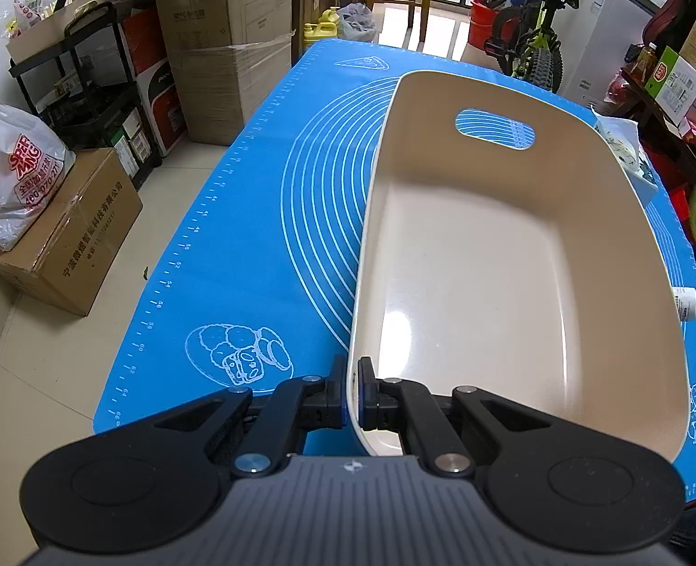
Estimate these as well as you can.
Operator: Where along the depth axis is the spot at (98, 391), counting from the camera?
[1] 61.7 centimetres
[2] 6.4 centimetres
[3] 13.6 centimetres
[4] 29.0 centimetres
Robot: [1] 61.7 centimetres
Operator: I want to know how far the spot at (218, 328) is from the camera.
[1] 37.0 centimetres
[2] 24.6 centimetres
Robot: [2] 24.6 centimetres
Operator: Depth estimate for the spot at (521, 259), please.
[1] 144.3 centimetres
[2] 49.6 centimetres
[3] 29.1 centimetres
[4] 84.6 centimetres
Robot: [3] 29.1 centimetres
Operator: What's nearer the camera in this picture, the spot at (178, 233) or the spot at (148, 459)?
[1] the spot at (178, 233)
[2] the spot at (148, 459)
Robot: [2] the spot at (148, 459)
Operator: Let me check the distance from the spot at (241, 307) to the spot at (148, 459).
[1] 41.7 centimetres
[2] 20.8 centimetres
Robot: [2] 20.8 centimetres
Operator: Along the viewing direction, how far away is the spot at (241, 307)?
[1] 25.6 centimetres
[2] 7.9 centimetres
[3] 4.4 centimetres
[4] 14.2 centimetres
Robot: [1] 25.6 centimetres
